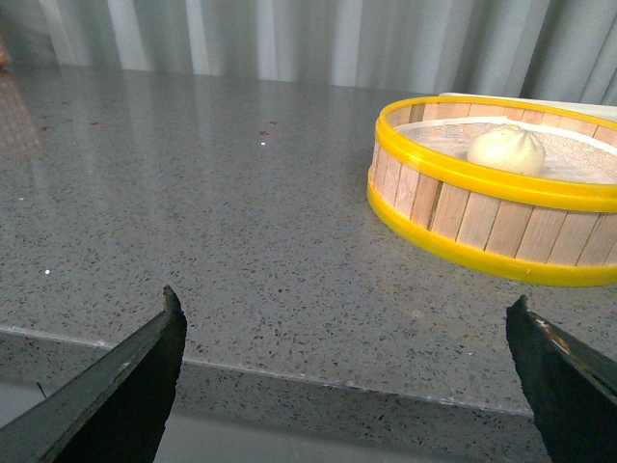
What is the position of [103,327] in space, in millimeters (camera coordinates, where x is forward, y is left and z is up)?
(192, 103, -45)

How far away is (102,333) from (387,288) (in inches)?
6.07

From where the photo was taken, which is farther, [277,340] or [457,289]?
[457,289]

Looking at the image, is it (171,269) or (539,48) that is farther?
(539,48)

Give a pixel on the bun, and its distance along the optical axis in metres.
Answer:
[508,149], 0.294 metres

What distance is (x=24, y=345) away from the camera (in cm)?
19.2

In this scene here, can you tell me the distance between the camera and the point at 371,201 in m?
0.308

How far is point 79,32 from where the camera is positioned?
77.2 cm

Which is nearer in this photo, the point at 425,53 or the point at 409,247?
the point at 409,247

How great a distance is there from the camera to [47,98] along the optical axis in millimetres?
572

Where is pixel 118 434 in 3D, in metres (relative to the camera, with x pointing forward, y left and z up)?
(0.070, 0.035, -0.036)

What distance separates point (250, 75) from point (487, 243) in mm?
671

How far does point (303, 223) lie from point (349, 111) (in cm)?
36.8

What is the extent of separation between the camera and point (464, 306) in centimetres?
21.7

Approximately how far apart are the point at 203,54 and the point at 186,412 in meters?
0.715

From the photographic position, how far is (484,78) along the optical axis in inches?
28.26

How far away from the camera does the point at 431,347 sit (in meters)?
0.190

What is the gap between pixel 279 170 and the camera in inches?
14.73
